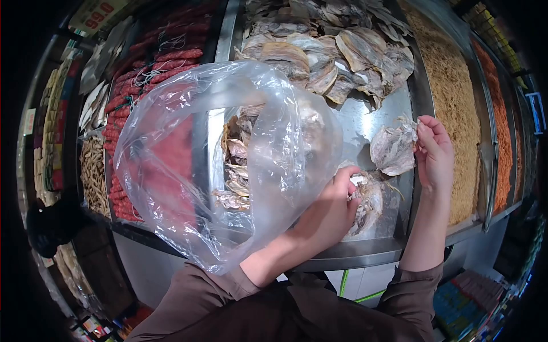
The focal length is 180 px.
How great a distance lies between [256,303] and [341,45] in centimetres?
45.6

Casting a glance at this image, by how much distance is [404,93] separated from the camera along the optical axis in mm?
299

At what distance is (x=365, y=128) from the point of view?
12.41 inches

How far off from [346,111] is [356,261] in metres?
0.291

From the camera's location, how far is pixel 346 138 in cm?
32.1

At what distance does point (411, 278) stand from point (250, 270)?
29.9 cm

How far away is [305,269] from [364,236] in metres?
0.147

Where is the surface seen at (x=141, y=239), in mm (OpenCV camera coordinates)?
(-368, 170, 319)

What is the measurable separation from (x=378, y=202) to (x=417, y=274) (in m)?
0.174

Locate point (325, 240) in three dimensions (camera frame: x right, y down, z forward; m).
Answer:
(0.054, 0.085, 0.208)

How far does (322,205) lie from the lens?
9.24 inches

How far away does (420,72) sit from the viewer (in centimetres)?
27.5

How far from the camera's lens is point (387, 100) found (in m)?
0.303

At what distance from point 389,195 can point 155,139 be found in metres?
0.414

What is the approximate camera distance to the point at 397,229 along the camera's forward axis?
330 millimetres

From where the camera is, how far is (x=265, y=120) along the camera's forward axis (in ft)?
0.479

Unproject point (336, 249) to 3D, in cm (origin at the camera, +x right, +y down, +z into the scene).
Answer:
(11.1, 15.9, 33.3)

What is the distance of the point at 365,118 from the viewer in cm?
31.3
